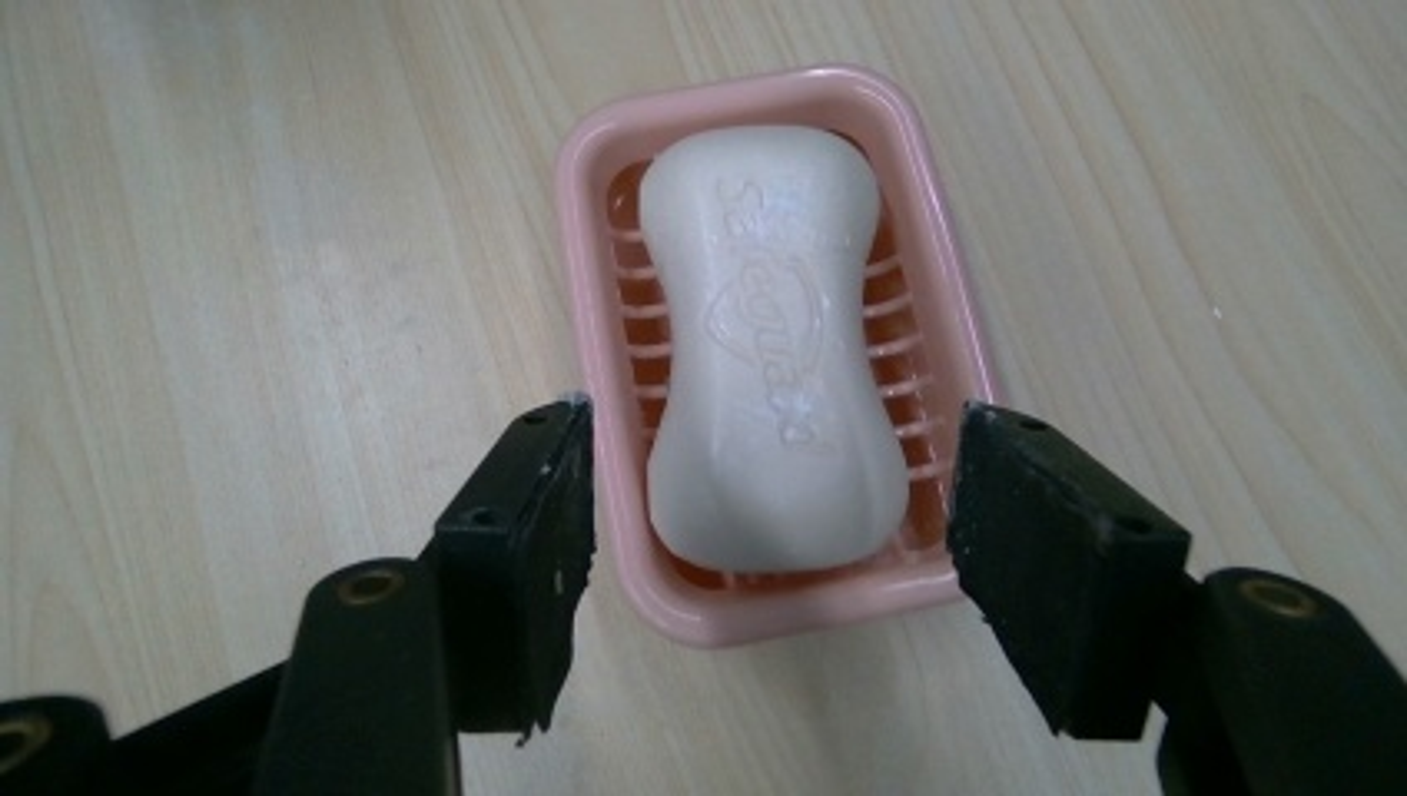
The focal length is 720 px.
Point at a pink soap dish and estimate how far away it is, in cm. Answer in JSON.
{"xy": [715, 608], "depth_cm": 14.0}
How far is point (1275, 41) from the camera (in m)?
0.201
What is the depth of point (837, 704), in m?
0.167
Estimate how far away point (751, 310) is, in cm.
13.5
